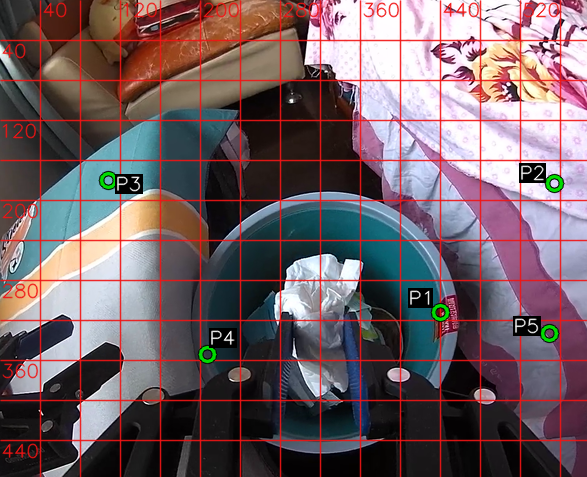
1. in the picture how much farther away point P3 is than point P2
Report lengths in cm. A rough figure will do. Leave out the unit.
16
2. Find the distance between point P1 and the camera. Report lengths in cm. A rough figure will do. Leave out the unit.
21
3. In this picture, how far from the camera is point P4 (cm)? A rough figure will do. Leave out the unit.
23
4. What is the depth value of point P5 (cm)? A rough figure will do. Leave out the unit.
18
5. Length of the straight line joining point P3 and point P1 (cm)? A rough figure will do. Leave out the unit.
39
